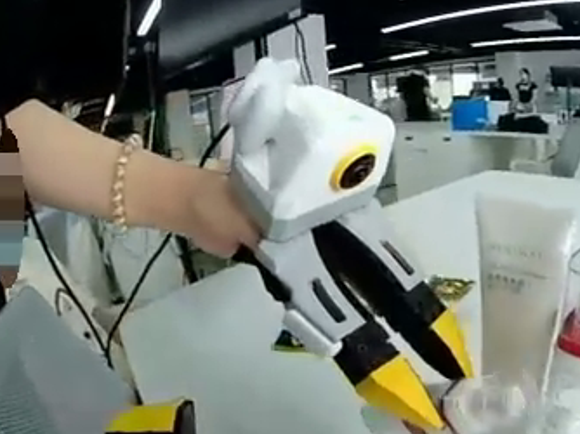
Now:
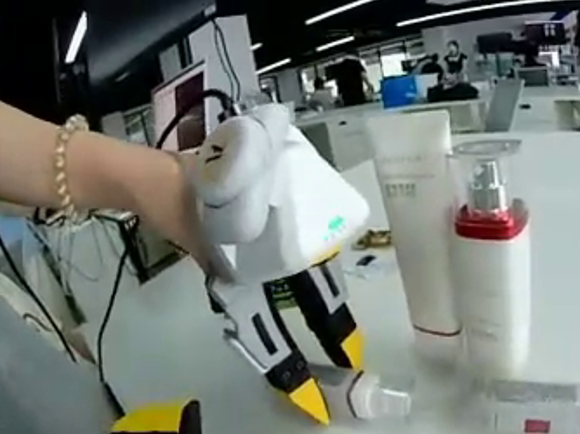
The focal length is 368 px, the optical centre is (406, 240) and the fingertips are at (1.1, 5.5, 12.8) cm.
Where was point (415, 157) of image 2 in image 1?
[529, 252]
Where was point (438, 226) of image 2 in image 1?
[540, 331]
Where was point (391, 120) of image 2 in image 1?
[502, 196]
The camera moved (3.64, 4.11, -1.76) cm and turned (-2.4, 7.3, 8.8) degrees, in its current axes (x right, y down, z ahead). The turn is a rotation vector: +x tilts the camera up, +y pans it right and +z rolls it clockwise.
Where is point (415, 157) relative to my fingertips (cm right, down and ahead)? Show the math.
Match in image 1: (529, 252)
Lens distortion: small
With the camera's turn undone = (529, 252) rotated by (2.4, -7.3, -8.8) degrees = (478, 222)
Disparity in y = 222 − 157 = 65 px
Pixels from centre = 222 − 240 = -18 px
Depth = (focal length × move down − pixels from centre × move ahead) ÷ disparity = (368 × 4.11 − (-18) × (-1.76)) ÷ 65 = (1512.48 − 31.68) ÷ 65 = 1480.8 ÷ 65 = 22.8 cm
Right of the camera ≈ 0.6 cm
Down from the camera ≈ -5.3 cm
Offset = (right, down, depth) − fingertips = (0.6, -5.3, 22.8) − (1.1, 5.5, 12.8) = (-0.5, -10.8, 10.0) cm
Would the fingertips close on that exact spot? no
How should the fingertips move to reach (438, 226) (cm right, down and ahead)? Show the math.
Match in image 1: (540, 331)
Lens distortion: small
With the camera's turn undone = (540, 331) rotated by (2.4, -7.3, -8.8) degrees = (499, 295)
Disparity in y = 295 − 226 = 69 px
Pixels from centre = 295 − 240 = 55 px
Depth = (focal length × move down − pixels from centre × move ahead) ÷ disparity = (368 × 4.11 − 55 × (-1.76)) ÷ 69 = (1512.48 − (-96.8)) ÷ 69 = 1609.28 ÷ 69 = 23.3 cm
Right of the camera = (x − centre x) × depth ÷ focal length = (438 − 406) × 23.3 ÷ 368 = 2.0 cm
Down from the camera = (y − centre y) × depth ÷ focal length = (226 − 240) × 23.3 ÷ 368 = -0.9 cm
Offset = (right, down, depth) − fingertips = (2.0, -0.9, 23.3) − (1.1, 5.5, 12.8) = (0.9, -6.4, 10.5) cm
Would the fingertips close on that exact spot? no
